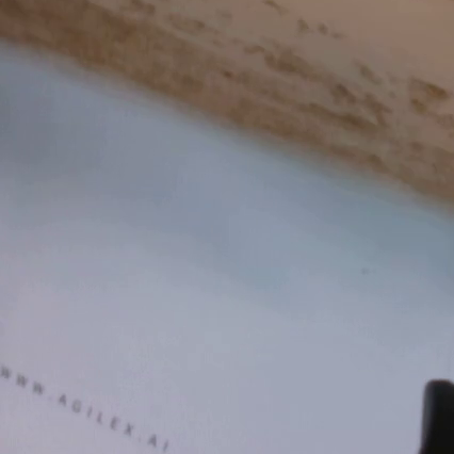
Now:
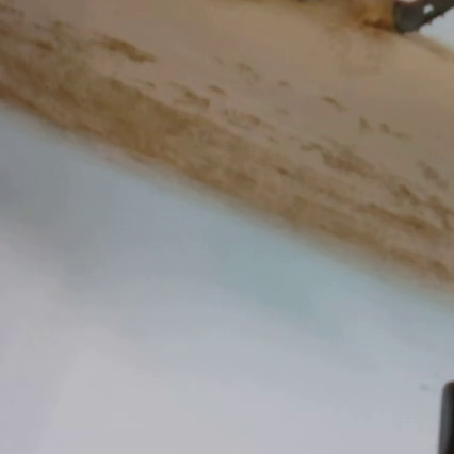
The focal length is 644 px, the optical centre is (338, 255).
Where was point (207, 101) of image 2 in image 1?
[152, 7]
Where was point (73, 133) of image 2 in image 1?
[22, 44]
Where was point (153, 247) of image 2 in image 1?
[107, 152]
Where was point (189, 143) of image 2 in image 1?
[136, 49]
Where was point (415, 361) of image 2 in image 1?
[355, 246]
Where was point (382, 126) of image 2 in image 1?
[319, 28]
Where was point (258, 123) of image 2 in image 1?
[202, 28]
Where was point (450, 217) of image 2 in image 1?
[384, 112]
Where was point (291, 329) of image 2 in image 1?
[242, 223]
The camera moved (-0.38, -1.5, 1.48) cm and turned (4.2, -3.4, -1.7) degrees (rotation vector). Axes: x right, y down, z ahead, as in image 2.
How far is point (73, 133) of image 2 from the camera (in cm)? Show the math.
Same point in image 1: (22, 44)
Lens distortion: small
With the camera's turn undone = (22, 44) rotated by (-4.2, 3.4, 1.7) degrees = (79, 92)
Shift in y = 92 - 133 = -41 px
Pixels from centre = 92 - 255 = -163 px
Depth = (focal length · move down - pixels from centre · move ahead) / shift = (644 · (-1.5) - (-163) · 1.48) / (-41) = (-966 - (-241.24)) / (-41) = -724.76 / (-41) = 17.7 cm
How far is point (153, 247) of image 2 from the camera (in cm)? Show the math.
Same point in image 1: (107, 152)
Lens distortion: small
With the camera's turn undone = (107, 152) rotated by (-4.2, 3.4, 1.7) degrees = (154, 195)
Shift in y = 195 - 247 = -52 px
Pixels from centre = 195 - 255 = -60 px
Depth = (focal length · move down - pixels from centre · move ahead) / shift = (644 · (-1.5) - (-60) · 1.48) / (-52) = (-966 - (-88.8)) / (-52) = -877.2 / (-52) = 16.9 cm
